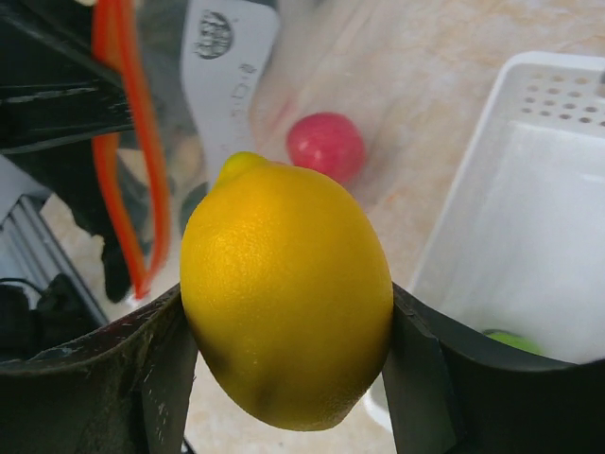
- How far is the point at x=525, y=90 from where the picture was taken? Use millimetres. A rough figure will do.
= 299
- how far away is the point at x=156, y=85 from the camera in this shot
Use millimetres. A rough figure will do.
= 184
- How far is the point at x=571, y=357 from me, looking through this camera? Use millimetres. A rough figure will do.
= 289
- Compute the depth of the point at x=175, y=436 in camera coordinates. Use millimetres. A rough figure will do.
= 101
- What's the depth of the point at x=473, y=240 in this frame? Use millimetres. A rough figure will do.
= 339
